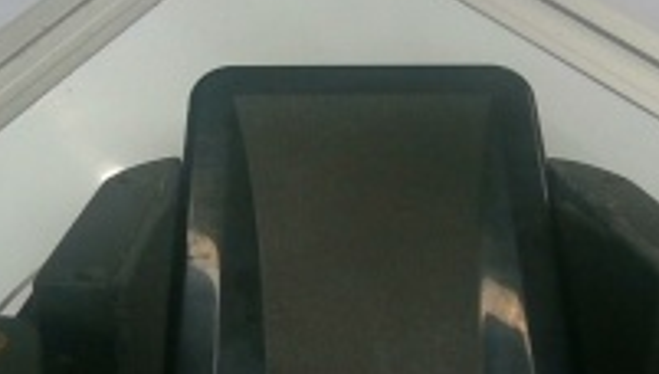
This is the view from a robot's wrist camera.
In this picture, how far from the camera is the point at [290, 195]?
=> The range from the camera to the point at [290, 195] is 83 mm.
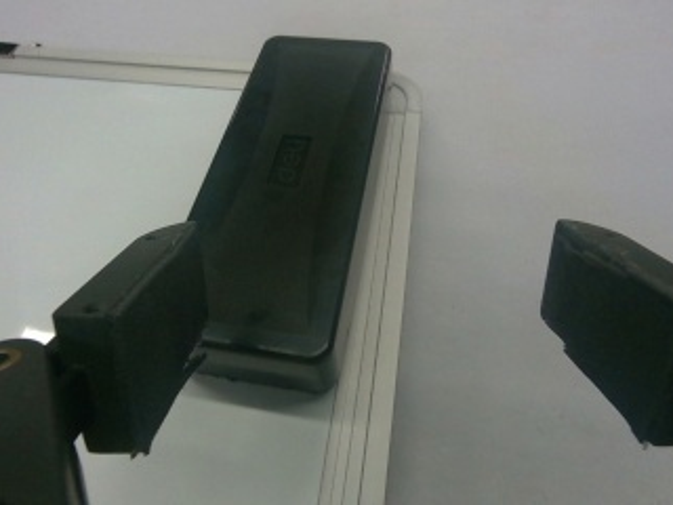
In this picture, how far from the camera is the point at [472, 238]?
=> The range from the camera to the point at [472, 238] is 172 mm.
